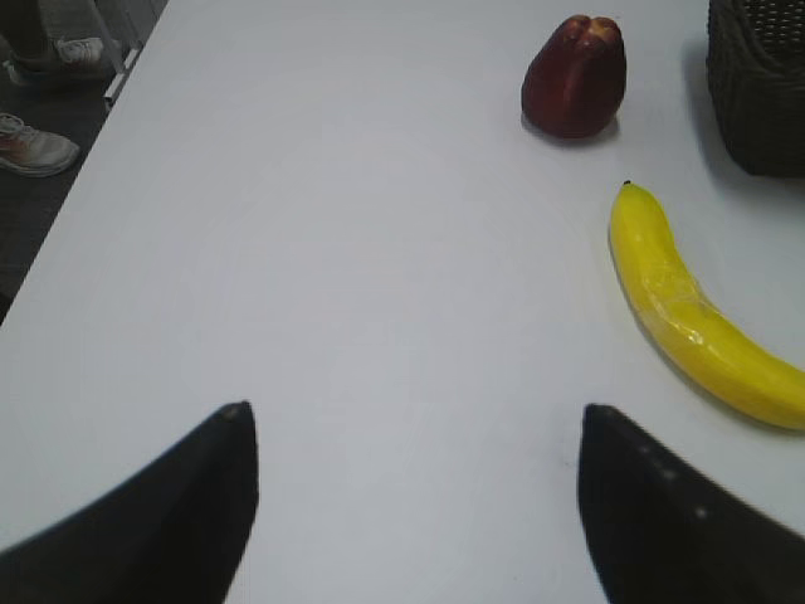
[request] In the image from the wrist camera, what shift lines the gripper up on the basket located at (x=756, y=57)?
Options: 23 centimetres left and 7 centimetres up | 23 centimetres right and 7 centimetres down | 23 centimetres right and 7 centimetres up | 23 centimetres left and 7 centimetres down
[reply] 23 centimetres right and 7 centimetres up
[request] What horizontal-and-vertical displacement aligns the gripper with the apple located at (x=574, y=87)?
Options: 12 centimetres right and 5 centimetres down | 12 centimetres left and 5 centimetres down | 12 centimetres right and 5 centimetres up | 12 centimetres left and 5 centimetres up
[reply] 12 centimetres right and 5 centimetres up
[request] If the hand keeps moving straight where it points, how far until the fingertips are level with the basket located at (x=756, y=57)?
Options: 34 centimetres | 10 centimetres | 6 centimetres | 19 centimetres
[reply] 34 centimetres
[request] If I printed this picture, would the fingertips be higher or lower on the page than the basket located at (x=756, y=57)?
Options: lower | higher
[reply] lower
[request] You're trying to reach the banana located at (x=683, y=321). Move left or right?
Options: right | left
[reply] right
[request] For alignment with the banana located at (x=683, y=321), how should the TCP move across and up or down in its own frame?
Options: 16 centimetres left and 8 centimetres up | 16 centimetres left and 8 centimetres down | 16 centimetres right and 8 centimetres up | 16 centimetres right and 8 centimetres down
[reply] 16 centimetres right and 8 centimetres down
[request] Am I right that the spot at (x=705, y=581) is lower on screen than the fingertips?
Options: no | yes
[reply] yes
